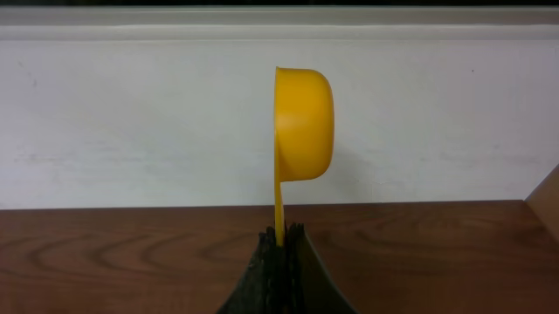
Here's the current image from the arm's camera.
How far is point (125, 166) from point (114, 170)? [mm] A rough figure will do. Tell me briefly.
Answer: Roughly 25 millimetres in a straight line.
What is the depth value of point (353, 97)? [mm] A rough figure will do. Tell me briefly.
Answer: It's 436 millimetres away.
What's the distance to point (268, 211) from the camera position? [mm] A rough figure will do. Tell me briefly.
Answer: Around 595 millimetres.
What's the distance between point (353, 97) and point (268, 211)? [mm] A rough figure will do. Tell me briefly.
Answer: Just about 294 millimetres.
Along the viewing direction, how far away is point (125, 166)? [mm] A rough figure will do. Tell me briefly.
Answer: 512 millimetres, roughly.
